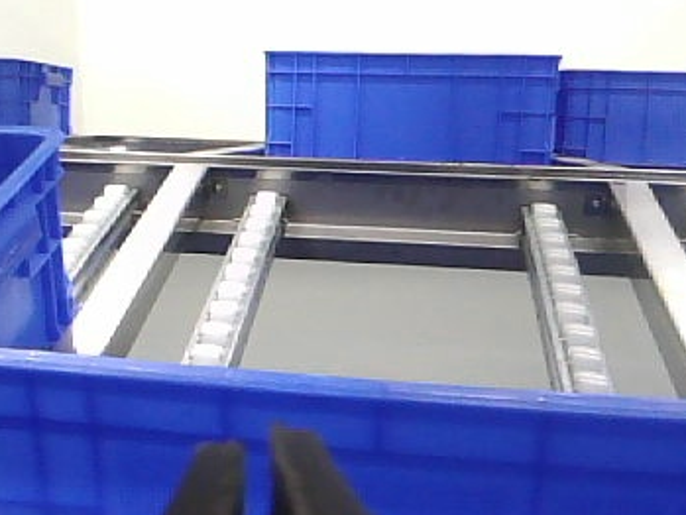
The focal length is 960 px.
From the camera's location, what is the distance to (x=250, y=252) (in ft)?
2.973

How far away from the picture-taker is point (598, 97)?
5.183 feet

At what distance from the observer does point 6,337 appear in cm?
63.8

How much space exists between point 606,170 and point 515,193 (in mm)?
99

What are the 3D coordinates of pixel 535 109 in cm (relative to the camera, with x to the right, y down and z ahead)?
(25.7, -20.0, 132.6)

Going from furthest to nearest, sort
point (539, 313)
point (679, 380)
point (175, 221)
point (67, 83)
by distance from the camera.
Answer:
point (67, 83) > point (175, 221) > point (539, 313) > point (679, 380)

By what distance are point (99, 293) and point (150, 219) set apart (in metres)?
0.141

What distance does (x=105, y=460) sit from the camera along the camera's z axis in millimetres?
442

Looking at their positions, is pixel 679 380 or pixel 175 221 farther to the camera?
pixel 175 221

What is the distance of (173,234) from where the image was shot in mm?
909

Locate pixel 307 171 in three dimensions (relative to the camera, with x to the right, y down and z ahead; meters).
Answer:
(-0.038, -0.091, 1.025)

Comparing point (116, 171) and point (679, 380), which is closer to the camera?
point (679, 380)

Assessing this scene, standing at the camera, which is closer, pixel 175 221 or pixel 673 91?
pixel 175 221

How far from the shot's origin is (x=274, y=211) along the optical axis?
3.275 feet

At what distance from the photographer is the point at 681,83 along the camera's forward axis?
155.0 centimetres

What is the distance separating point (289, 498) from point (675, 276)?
78.4 centimetres

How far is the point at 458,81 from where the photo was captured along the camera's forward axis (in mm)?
1318

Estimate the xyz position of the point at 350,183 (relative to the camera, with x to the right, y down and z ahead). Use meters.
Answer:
(0.008, -0.078, 1.027)

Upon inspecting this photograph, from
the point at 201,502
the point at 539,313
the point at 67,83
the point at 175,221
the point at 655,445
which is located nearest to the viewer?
the point at 201,502

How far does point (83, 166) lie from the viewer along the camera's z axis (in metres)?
1.041

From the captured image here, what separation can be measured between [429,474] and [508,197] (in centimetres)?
63.0

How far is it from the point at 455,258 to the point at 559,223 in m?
0.115

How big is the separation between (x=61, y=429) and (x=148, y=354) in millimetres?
332
